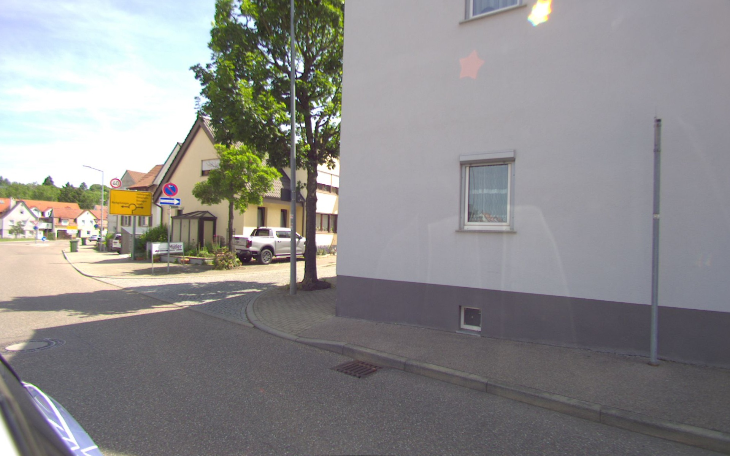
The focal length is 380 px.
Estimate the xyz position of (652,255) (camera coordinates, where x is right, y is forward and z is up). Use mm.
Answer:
(3551, 4596, -334)

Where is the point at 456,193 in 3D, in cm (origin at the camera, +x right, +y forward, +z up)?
(151, 588, 49)

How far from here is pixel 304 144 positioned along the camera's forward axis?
32.4 ft

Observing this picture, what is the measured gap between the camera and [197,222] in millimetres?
21359

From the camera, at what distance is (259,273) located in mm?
14740

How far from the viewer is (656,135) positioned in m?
4.60

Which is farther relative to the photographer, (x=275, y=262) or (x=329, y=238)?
(x=329, y=238)

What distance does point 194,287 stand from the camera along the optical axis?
427 inches

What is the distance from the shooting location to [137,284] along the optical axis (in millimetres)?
11486

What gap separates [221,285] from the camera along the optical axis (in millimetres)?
11058

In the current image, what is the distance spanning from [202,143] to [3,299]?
16.5 m

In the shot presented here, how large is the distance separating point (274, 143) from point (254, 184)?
7129mm

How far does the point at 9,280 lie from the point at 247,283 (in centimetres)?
752

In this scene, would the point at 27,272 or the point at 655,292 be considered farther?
the point at 27,272

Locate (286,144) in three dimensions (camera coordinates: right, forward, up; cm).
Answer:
(-194, 1007, 212)

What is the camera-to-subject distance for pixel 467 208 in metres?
5.86

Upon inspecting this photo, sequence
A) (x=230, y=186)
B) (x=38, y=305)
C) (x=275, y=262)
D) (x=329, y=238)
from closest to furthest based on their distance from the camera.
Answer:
1. (x=38, y=305)
2. (x=230, y=186)
3. (x=275, y=262)
4. (x=329, y=238)

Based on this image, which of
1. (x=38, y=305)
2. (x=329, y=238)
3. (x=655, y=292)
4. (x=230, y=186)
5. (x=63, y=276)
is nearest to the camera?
(x=655, y=292)

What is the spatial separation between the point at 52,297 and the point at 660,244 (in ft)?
37.5

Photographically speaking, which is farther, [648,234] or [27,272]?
[27,272]

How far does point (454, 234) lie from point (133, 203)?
76.6 feet

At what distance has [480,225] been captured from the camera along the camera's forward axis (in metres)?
5.69

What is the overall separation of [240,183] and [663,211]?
1654 centimetres
